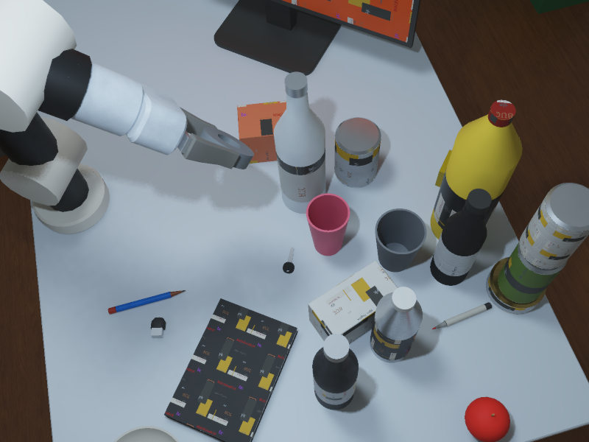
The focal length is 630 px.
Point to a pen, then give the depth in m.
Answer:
(143, 301), 1.000 m

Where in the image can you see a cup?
[399, 238]

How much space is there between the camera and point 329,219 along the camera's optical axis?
1.018m

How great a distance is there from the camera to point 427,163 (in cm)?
110.4

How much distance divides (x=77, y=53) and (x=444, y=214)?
58.1 cm

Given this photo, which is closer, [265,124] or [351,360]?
[351,360]

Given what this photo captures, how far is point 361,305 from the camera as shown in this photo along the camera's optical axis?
35.79 inches

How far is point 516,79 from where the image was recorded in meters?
2.338

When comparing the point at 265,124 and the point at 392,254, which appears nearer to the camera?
the point at 392,254

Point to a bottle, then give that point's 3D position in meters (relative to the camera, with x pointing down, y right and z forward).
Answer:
(478, 163), at (-0.074, 0.241, 0.818)

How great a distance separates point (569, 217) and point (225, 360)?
519 mm

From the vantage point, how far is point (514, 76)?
7.692 ft

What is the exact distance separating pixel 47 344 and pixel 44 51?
54.8 centimetres

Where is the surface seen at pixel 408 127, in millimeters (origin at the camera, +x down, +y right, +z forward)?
(-171, 207, 1141)

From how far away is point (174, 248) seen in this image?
1.051 metres

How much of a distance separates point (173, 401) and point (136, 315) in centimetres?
15.9

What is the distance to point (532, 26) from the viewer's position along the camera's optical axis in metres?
2.453

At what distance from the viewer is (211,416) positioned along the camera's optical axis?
2.968 ft

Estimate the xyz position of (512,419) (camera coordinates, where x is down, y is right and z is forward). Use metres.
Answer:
(0.285, 0.314, 0.902)

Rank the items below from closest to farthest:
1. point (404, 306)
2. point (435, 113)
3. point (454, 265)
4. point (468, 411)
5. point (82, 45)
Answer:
1. point (404, 306)
2. point (468, 411)
3. point (454, 265)
4. point (435, 113)
5. point (82, 45)
